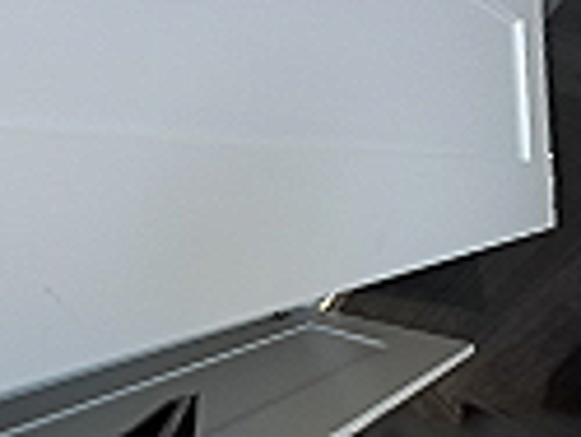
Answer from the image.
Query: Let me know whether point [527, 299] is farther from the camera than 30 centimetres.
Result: yes
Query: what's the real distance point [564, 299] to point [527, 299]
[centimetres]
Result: 5.7
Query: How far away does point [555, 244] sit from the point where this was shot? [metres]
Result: 0.729
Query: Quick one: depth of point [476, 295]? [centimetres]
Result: 82.6
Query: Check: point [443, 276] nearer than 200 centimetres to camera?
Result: yes
